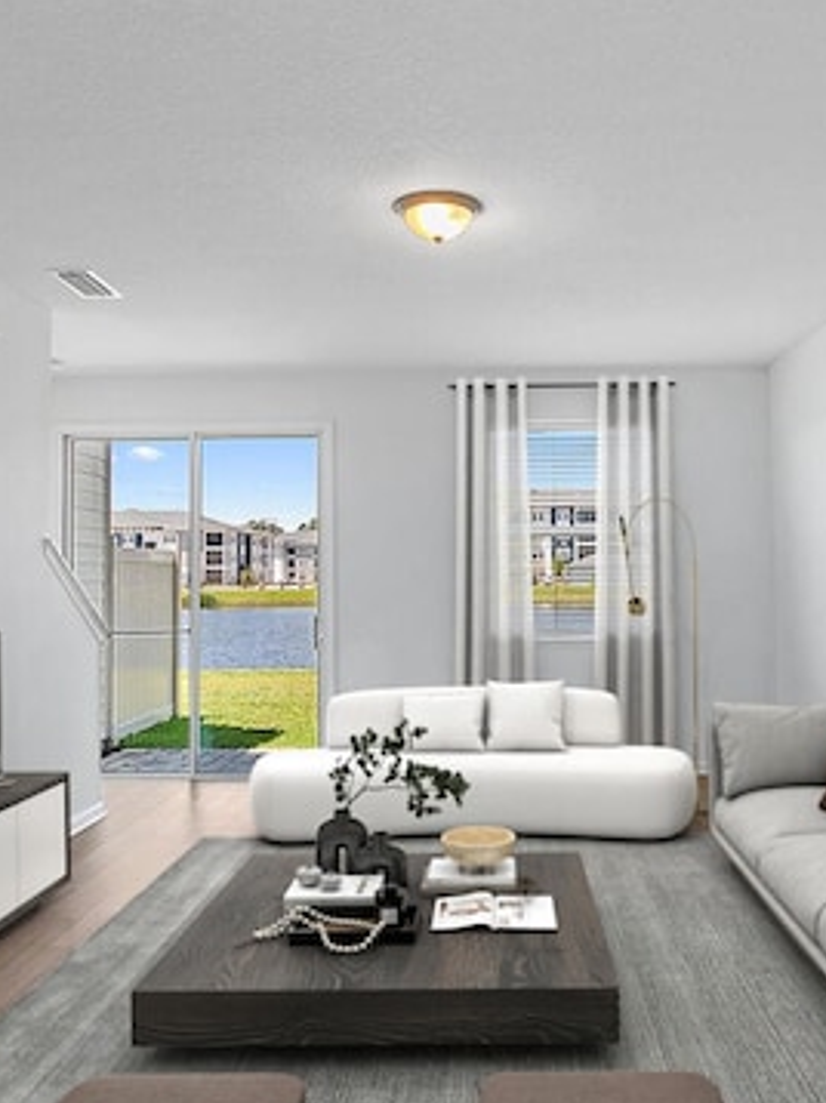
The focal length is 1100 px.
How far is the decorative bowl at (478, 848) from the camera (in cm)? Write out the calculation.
Opposite edges: (440, 841), (516, 841)
Real size ≈ 27.6 cm
Size in pixels = 516 - 440 = 76 px
Depth = focal length * real size / size in pixels = 1100 * 27.6 / 76 = 399.5 cm
